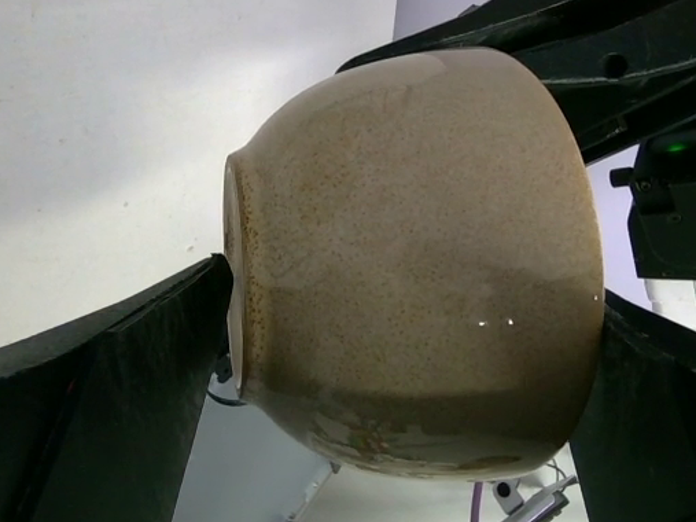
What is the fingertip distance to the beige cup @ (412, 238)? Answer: ~0.051 m
